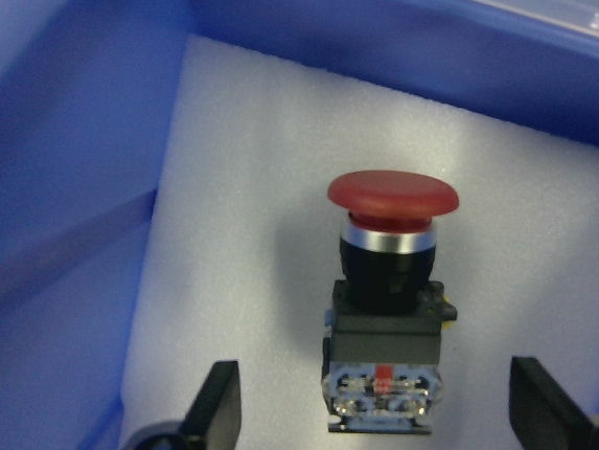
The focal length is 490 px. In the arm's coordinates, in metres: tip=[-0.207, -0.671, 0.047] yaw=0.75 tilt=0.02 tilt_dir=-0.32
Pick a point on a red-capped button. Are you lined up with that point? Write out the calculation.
Red-capped button: pixel (382, 199)
Going straight down, the gripper lands at: (372, 374)
Error right in the image ≈ 0.002 m
Error up in the image ≈ 0.060 m
Image right, in the arm's axes = (cos(yaw), sin(yaw)) = (cos(0.75), sin(0.75)) = (0.732, 0.682)
Image up, in the arm's axes = (-sin(yaw), cos(yaw)) = (-0.682, 0.732)
Move = error right * image right + error up * image up = 0.002 * (0.732, 0.682) + 0.060 * (-0.682, 0.732) = (-0.039, 0.045) m
Target = tip + move = (-0.207, -0.671) + (-0.039, 0.045) = (-0.246, -0.626) m
Distance to move = sqrt((-0.039)^2 + 0.045^2) = 0.060 m
Lined up (within 0.02 m)? 0.060 >= 0.02, so no
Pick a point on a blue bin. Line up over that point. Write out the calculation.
Blue bin: pixel (512, 46)
Going straight down, the gripper lands at: (372, 374)
Error right in the image ≈ 0.035 m
Error up in the image ≈ 0.100 m
Image right, in the arm's axes = (cos(yaw), sin(yaw)) = (cos(0.75), sin(0.75)) = (0.732, 0.682)
Image up, in the arm's axes = (-sin(yaw), cos(yaw)) = (-0.682, 0.732)
Move = error right * image right + error up * image up = 0.035 * (0.732, 0.682) + 0.100 * (-0.682, 0.732) = (-0.043, 0.097) m
Target = tip + move = (-0.207, -0.671) + (-0.043, 0.097) = (-0.250, -0.574) m
Distance to move = sqrt((-0.043)^2 + 0.097^2) = 0.106 m
Lined up before the move (within 0.02 m)? 0.106 >= 0.02, so no
